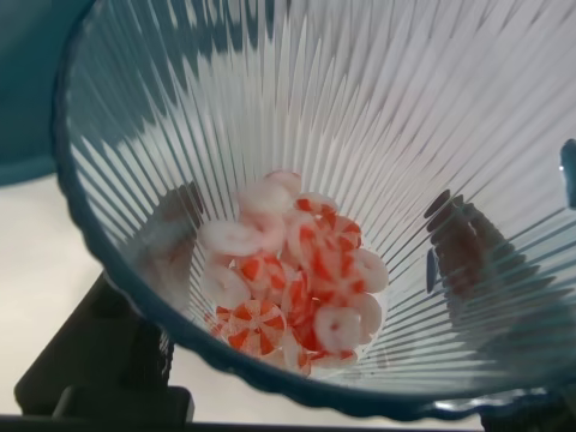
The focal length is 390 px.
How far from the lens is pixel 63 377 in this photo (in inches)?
2.59

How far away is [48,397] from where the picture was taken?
63 millimetres

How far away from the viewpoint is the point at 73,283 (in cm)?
17.9

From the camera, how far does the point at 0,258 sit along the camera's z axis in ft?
0.515

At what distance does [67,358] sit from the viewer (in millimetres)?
69

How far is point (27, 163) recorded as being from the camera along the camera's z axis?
9.2 cm

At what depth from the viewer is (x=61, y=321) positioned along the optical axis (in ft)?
0.577
